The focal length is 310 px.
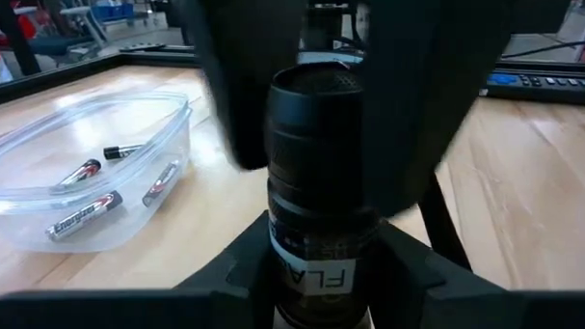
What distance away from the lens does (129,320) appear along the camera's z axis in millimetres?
36

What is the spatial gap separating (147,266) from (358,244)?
0.131 meters

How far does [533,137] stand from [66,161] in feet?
1.301

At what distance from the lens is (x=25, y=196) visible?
14.2 cm

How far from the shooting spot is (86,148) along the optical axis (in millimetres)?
274

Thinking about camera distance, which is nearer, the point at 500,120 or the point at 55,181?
the point at 55,181

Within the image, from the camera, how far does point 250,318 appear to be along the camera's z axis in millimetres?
52

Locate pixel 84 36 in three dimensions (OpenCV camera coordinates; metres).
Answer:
(-1.878, -1.153, 2.779)

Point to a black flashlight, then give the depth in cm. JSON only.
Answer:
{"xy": [315, 214], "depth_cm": 6.6}

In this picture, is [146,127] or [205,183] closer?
[205,183]

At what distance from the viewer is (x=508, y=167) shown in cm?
23.1

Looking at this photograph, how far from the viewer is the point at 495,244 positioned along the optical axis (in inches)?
6.56

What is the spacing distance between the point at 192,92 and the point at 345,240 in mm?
381

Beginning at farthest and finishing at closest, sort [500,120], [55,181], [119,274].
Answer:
[500,120], [55,181], [119,274]

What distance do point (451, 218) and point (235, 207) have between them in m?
0.131

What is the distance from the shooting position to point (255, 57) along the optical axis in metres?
0.070

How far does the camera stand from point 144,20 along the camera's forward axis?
11.629 ft

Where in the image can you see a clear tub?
(36, 199)

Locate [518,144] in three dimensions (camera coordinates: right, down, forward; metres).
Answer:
(0.189, -0.017, 0.261)
